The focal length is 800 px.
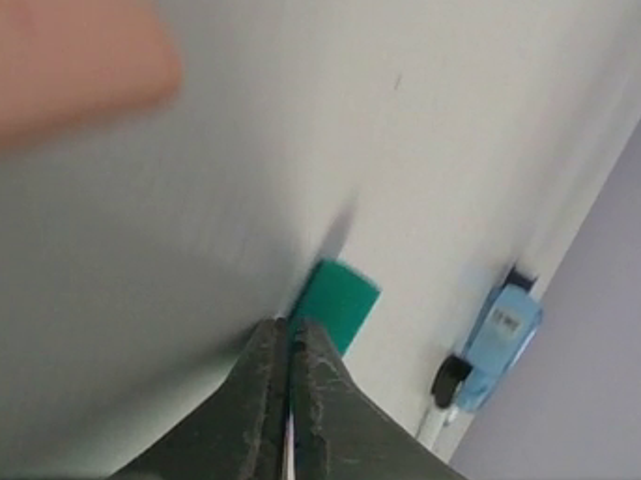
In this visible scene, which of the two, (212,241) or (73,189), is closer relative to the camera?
(73,189)

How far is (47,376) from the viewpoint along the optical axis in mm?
88

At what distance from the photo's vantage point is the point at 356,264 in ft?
0.570

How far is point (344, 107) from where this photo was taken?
0.407 ft

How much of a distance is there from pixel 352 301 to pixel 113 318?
0.069 metres

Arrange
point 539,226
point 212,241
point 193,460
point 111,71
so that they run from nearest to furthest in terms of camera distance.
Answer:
point 111,71
point 193,460
point 212,241
point 539,226

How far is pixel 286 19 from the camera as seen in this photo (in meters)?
0.094

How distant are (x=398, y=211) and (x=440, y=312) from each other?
0.388 ft

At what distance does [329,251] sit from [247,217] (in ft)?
0.142

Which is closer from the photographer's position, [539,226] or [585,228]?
[539,226]

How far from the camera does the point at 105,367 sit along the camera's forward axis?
0.099 meters

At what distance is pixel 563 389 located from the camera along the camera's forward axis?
75.9cm

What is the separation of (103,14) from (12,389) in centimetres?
4.3

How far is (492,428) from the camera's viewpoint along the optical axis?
0.798 meters

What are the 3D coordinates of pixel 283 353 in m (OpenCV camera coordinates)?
(-0.006, 0.017, 0.123)

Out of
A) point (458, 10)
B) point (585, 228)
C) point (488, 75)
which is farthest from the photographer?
point (585, 228)

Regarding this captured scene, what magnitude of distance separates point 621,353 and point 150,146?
717 millimetres

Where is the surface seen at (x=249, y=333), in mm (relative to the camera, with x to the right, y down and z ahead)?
(-12, 16, 134)

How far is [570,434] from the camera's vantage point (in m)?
0.766

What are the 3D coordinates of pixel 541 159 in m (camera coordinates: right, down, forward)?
(0.087, -0.032, 0.322)

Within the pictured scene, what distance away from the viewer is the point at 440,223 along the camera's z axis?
0.736 feet

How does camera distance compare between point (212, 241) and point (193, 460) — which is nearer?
point (193, 460)

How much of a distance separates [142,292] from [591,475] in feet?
2.470
